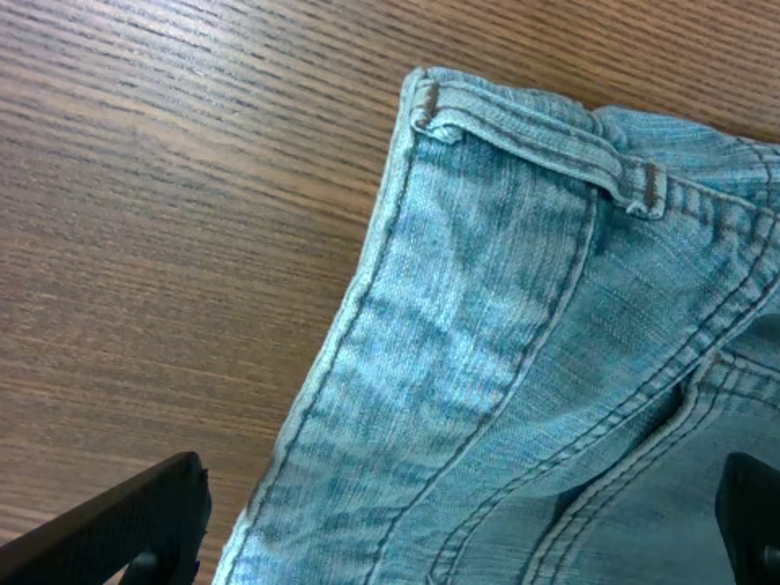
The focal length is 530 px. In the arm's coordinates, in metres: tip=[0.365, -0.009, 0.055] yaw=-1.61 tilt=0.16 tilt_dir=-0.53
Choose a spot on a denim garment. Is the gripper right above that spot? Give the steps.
Denim garment: at (658, 293)
Spot straight below the gripper: (455, 394)
Gap right in the image ≈ 0.049 m
Gap up in the image ≈ 0.022 m
Image right, in the arm's axes = (cos(yaw), sin(yaw)) = (cos(-1.61), sin(-1.61)) = (-0.039, -0.999)
Image up, in the arm's axes = (-sin(yaw), cos(yaw)) = (0.999, -0.039)
Move = gap right × image right + gap up × image up = 0.049 × (-0.039, -0.999) + 0.022 × (0.999, -0.039) = (0.020, -0.050) m
New position = tip + move = (0.365, -0.009) + (0.020, -0.050) = (0.385, -0.059) m
Distance to move = √(0.020² + (-0.050)²) = 0.054 m
Lined up (within 0.02 m)? 0.054 ≥ 0.02, so no
